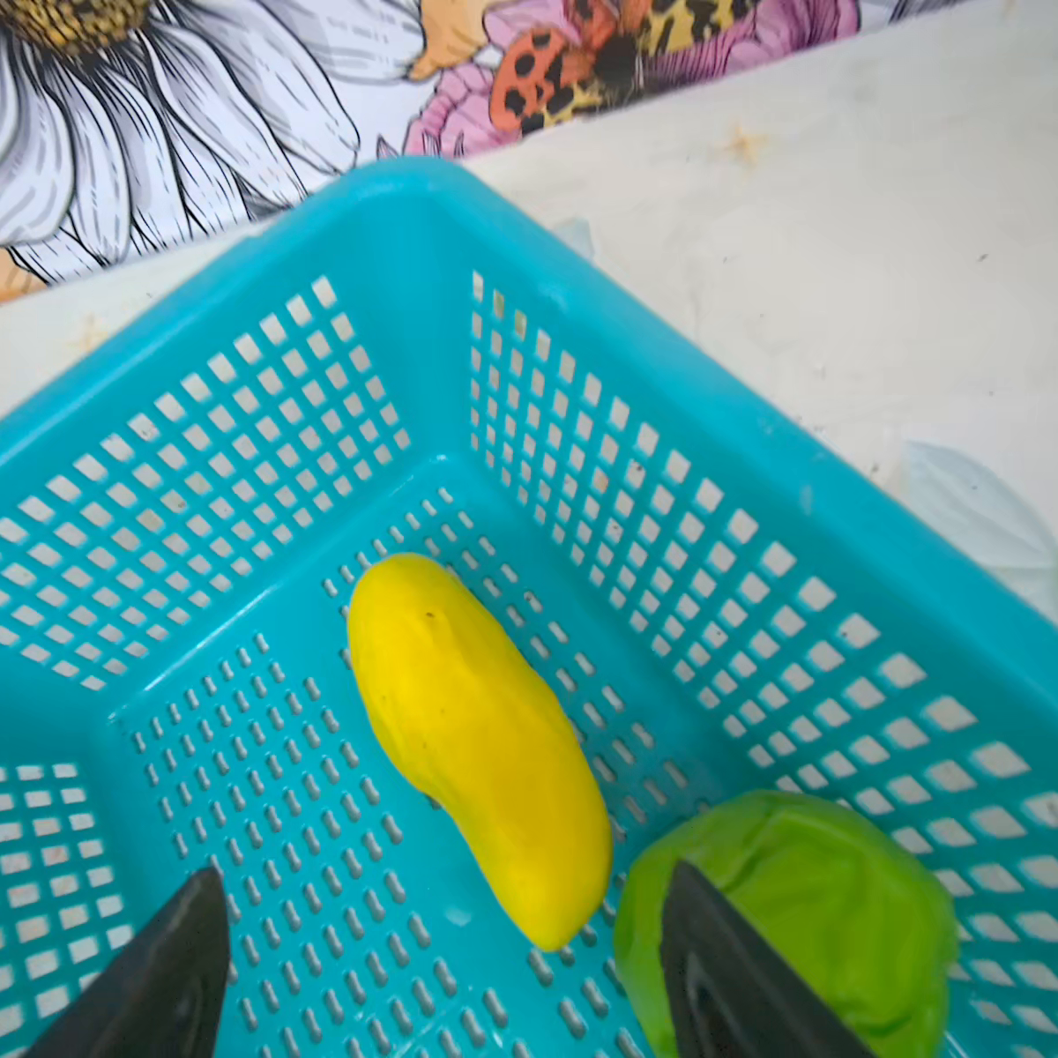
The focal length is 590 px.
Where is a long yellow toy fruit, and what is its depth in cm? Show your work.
Location: (475, 741)
Edges: (422, 791), (553, 691)
Size in the image = sqrt((553 - 422)**2 + (791 - 691)**2) = 165 px
Physical size ~ 4.8 cm
Distance = focal length * physical size / size in the image = 590 * 4.8 / 165 = 17.2 cm
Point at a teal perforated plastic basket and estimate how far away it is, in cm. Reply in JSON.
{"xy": [412, 183], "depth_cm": 18.3}
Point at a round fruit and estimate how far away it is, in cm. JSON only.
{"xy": [815, 880], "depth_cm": 13.6}
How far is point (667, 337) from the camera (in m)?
0.142
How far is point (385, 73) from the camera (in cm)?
32.9
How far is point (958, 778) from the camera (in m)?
0.124
